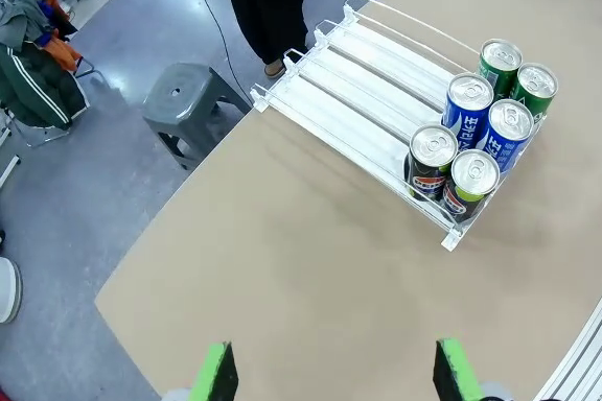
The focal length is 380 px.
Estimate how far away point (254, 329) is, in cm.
49.3
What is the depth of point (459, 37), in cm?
56.1
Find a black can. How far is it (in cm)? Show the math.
Pixel: (433, 149)
Edge pixels: (408, 155), (447, 169)
Size in pixels = √((447 - 408)² + (169 - 155)²) = 41 px
Real size ≈ 4.5 cm
Depth = focal length · real size / size in pixels = 380 · 4.5 / 41 = 41.7 cm
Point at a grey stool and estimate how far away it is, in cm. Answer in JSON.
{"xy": [184, 95], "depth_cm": 120.3}
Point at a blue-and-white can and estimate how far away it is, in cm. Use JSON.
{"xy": [470, 95], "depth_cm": 37.7}
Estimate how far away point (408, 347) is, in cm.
45.8
